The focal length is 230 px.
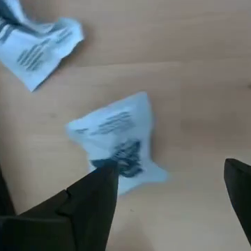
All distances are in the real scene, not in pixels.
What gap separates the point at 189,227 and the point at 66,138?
3.61 inches

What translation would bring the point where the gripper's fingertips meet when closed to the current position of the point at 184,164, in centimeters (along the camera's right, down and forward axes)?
(1.1, 0.1, 1.4)

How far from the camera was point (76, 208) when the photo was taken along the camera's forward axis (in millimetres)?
63

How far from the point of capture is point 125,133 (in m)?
0.108

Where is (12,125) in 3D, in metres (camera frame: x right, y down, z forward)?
(-0.063, 0.000, 0.133)

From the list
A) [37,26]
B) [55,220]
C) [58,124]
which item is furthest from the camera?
[58,124]

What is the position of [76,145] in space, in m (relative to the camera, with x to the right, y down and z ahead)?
(-0.027, 0.011, 0.130)

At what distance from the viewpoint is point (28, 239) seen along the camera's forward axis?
0.044 metres

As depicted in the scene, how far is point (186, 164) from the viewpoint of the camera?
12.1cm

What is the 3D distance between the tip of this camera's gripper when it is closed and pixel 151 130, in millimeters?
22

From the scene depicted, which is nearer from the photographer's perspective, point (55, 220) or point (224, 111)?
point (55, 220)

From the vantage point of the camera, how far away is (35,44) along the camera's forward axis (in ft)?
0.336

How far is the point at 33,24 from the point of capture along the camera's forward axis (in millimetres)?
102

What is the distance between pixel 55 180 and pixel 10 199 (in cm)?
3.5

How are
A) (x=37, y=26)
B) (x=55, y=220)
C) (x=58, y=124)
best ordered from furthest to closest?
(x=58, y=124) > (x=37, y=26) > (x=55, y=220)

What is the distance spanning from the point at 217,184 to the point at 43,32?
0.116 m

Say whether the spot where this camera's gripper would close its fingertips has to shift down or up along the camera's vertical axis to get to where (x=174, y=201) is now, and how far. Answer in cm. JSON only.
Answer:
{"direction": "down", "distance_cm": 2.5}

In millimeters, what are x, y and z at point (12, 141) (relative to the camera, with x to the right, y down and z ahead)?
(-65, 10, 137)

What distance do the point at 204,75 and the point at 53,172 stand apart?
10.2 centimetres

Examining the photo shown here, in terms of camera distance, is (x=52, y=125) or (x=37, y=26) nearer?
(x=37, y=26)

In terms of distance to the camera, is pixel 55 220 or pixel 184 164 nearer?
pixel 55 220

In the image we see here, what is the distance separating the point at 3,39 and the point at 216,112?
104 millimetres

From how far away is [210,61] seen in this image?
0.101 meters

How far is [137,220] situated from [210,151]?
0.064 meters

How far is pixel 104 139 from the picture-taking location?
0.111 meters

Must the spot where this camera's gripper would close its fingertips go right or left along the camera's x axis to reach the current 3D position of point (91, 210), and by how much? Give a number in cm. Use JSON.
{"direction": "left", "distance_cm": 3.2}

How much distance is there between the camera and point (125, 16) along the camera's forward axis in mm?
102
